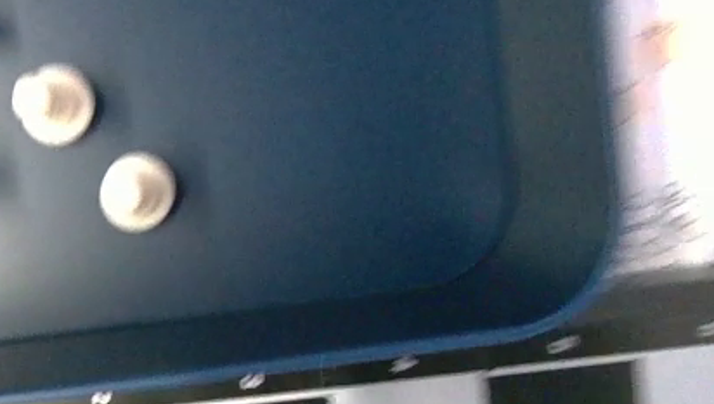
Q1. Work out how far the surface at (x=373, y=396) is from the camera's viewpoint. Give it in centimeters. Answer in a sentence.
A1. The z-distance from the camera to the surface at (x=373, y=396) is 15.7 cm.

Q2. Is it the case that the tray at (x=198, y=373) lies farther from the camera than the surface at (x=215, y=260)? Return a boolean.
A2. False

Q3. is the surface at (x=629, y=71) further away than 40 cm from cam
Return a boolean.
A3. False

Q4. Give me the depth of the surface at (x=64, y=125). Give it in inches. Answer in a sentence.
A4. The range from the camera to the surface at (x=64, y=125) is 6.0 in.

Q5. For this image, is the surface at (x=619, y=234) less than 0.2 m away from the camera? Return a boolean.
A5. True

